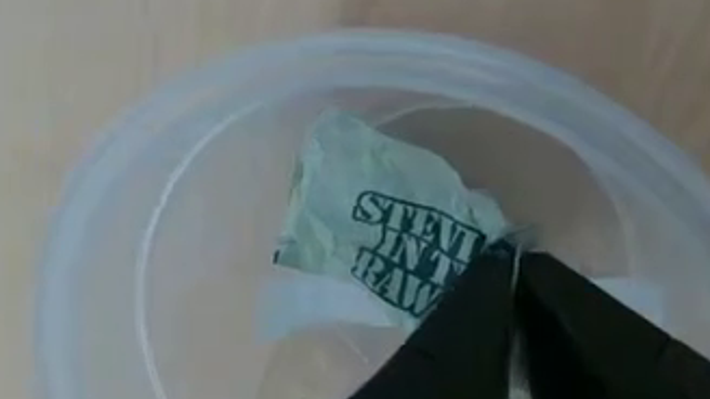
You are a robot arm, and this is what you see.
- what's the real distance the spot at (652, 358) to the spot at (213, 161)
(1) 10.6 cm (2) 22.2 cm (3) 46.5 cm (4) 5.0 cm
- 1
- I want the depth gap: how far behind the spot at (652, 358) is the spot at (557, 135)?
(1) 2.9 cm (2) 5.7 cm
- 2
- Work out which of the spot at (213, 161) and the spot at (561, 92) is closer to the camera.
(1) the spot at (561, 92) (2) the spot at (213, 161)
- 1
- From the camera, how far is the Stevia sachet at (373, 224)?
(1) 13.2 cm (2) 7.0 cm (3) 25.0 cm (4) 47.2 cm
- 1
